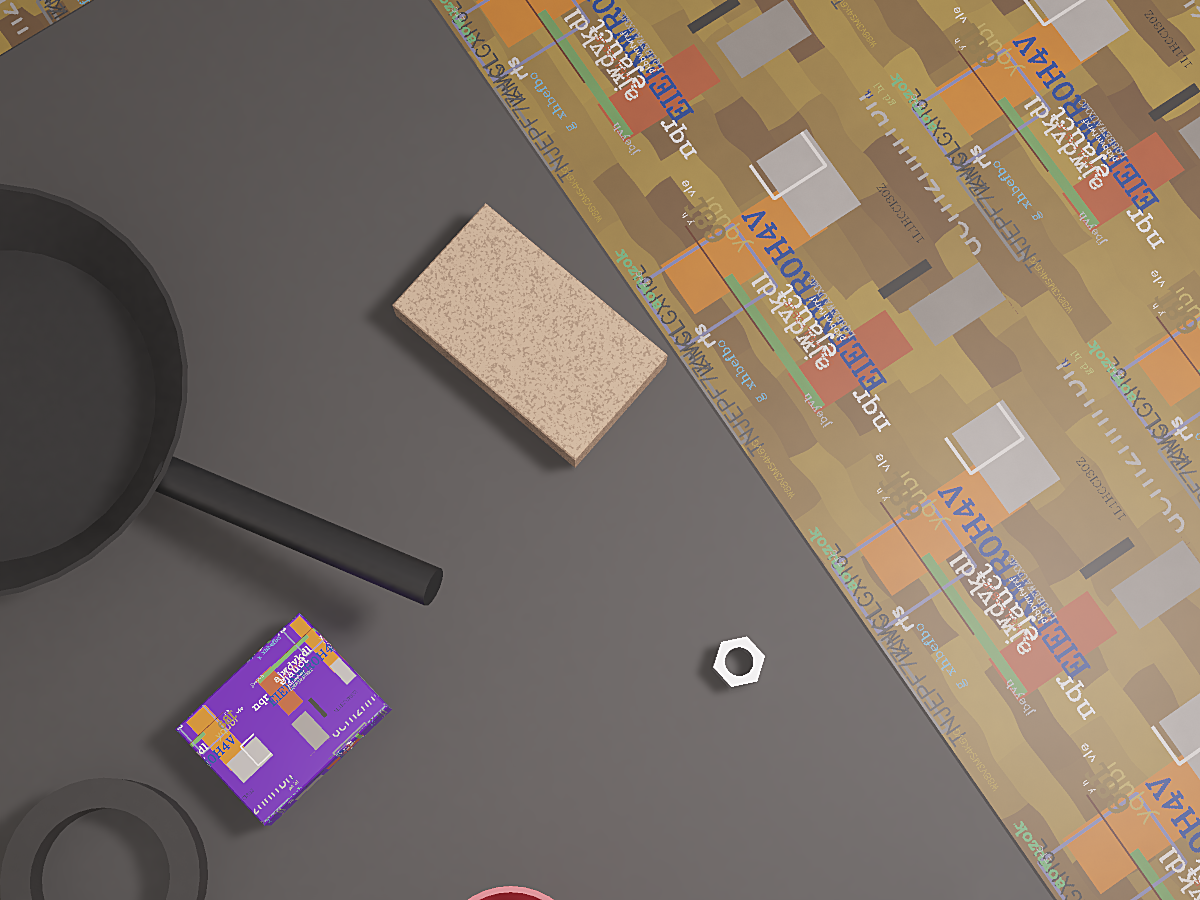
the box located at (530, 335) span (metres): 0.141
the box located at (530, 335) width, estimated (metres): 0.083
the nut located at (749, 650) width across (metres): 0.026
the nut located at (749, 650) / the box located at (530, 335) distance (metres): 0.219
